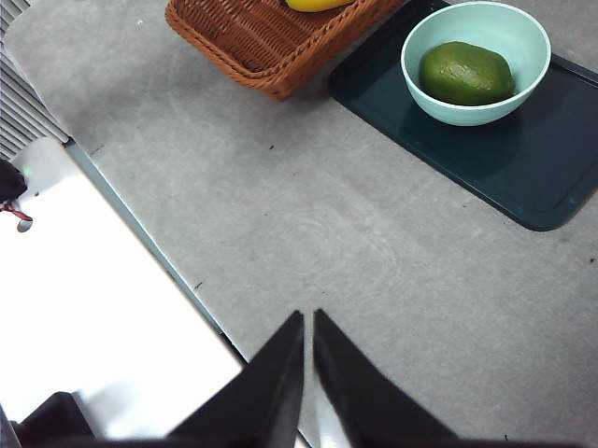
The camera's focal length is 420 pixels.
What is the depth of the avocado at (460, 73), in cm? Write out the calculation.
Actual size ≈ 7.6 cm
Endpoints: (419, 73), (510, 73)
Apparent size = 510 - 419 = 91 px
Depth = focal length * actual size / apparent size = 420 * 7.6 / 91 = 35.1 cm
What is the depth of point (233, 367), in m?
0.353
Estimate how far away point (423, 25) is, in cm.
38.4
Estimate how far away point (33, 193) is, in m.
0.479
